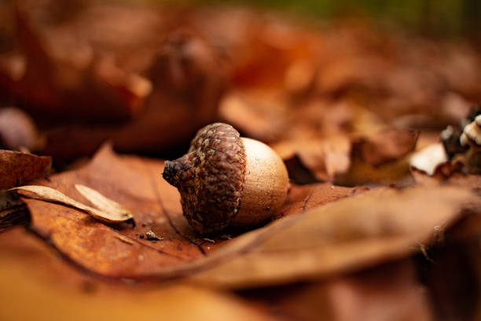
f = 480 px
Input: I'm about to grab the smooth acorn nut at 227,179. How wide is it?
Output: My estimate is 2.0 cm.
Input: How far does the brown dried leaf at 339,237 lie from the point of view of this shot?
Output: I'd say 6.5 cm.
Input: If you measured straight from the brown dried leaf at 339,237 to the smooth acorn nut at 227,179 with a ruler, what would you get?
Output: Straight line: 3.3 cm.
